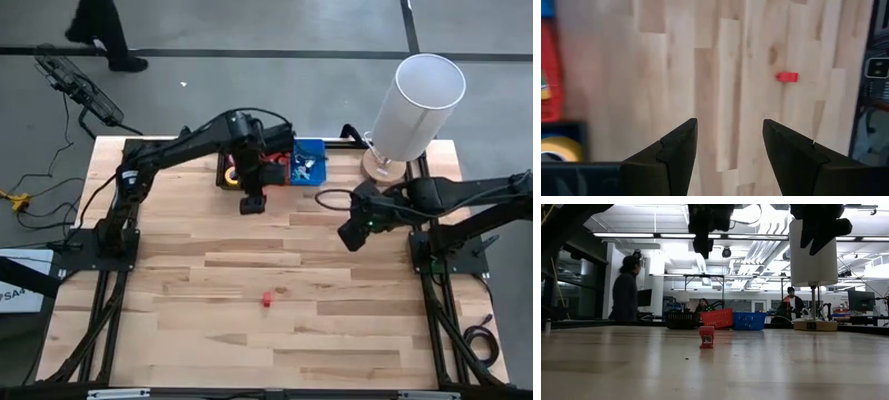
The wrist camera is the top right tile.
If you want to line up with the yellow tape roll at <557, 149>, is it a left or a right move?
left
Along the viewing direction, how far away is the yellow tape roll at <557, 149> in mm?
204
